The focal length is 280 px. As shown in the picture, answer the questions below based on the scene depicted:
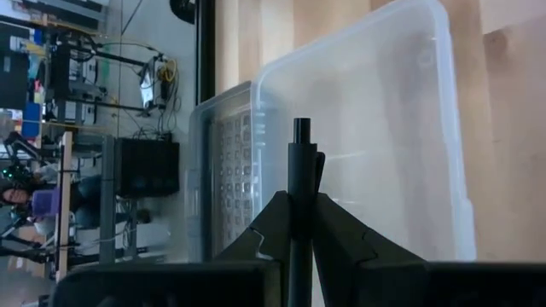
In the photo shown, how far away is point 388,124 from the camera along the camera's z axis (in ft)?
0.550

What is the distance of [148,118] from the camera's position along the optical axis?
274.6 cm

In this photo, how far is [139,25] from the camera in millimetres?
3356

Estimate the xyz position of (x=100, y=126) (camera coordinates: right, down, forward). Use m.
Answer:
(-1.882, -0.317, 2.949)

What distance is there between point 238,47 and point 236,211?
18.0 centimetres

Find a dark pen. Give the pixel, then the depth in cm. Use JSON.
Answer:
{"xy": [299, 184], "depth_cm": 10.1}

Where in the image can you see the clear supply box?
(385,101)

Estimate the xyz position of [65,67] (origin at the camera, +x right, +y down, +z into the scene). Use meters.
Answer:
(-1.735, -0.730, 2.259)

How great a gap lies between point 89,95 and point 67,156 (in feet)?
3.345

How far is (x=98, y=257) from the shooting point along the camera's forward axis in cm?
224.5

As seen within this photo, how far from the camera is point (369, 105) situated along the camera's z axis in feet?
0.582

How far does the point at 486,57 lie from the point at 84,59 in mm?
3103

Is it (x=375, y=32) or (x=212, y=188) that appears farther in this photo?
(x=212, y=188)

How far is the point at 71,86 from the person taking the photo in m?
2.532

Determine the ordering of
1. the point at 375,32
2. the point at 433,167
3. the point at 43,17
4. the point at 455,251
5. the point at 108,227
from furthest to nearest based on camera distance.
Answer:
the point at 43,17 > the point at 108,227 > the point at 375,32 > the point at 433,167 > the point at 455,251

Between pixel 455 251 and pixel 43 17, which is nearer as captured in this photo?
pixel 455 251

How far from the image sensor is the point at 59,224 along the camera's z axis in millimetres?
2030

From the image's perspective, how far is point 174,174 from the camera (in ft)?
7.493

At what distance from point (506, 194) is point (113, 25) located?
4583 mm
